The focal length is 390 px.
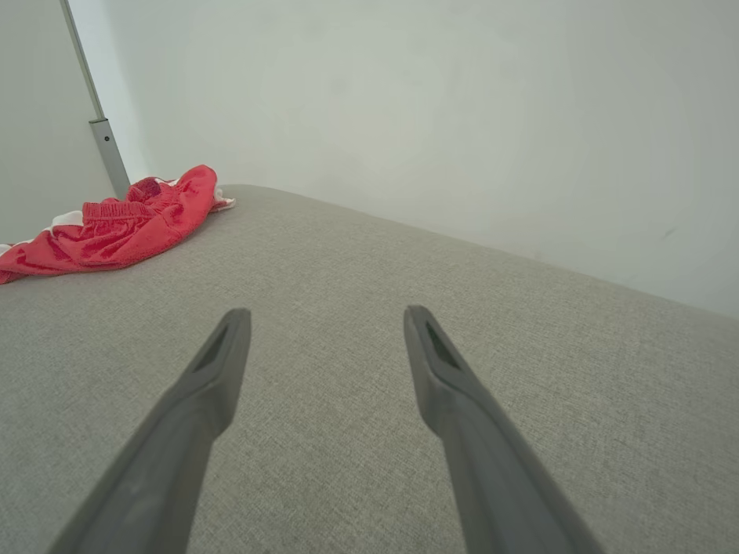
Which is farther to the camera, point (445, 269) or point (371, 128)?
point (371, 128)

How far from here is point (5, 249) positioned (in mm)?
393

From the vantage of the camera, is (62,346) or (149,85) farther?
(149,85)

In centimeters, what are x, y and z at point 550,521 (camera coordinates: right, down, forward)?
(2.7, 3.6, 5.5)

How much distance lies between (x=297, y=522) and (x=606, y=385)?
0.616ft

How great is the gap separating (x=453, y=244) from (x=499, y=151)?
0.187 metres

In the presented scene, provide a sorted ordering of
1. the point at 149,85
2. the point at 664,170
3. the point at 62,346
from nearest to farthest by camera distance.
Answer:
the point at 62,346
the point at 664,170
the point at 149,85

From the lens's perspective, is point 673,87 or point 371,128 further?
point 371,128

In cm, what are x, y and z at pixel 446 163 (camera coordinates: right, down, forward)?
(10.6, -15.7, 55.7)

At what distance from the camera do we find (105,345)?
0.856ft

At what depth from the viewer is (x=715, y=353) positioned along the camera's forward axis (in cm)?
25.6

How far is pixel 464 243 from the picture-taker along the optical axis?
401mm

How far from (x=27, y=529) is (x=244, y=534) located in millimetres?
113

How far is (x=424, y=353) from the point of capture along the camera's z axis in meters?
0.091

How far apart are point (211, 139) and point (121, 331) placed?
66.8 cm

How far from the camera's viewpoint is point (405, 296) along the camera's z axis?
0.984 ft

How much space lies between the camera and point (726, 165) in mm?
395

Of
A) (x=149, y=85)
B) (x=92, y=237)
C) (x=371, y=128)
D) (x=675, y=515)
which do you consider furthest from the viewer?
(x=149, y=85)

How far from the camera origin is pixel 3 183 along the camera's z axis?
81.5 cm

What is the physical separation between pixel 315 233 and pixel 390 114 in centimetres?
26.6

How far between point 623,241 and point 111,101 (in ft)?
3.724

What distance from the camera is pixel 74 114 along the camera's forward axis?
2.931 ft

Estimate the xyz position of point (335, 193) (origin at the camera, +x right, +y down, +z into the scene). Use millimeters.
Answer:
(-61, -147, 693)
